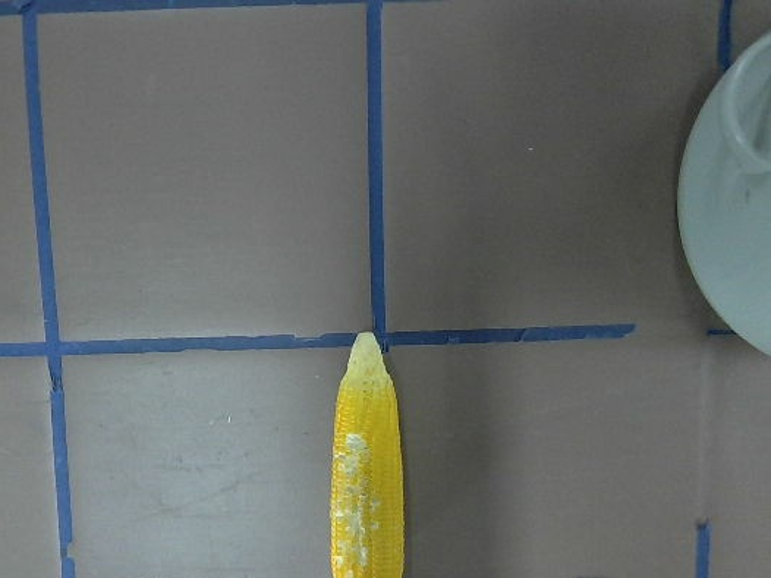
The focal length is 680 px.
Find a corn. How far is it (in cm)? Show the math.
Position in the image: (368, 458)
Edge pixels: (333, 466), (400, 464)
Size in the image = √((400 - 333)² + (466 - 464)²) = 67 px
Real size ≈ 4.8 cm
Distance = focal length × real size / size in the image = 680 × 4.8 / 67 = 48.7 cm
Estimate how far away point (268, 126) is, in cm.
47.3
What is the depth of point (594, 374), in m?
0.493
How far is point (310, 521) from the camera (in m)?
0.508
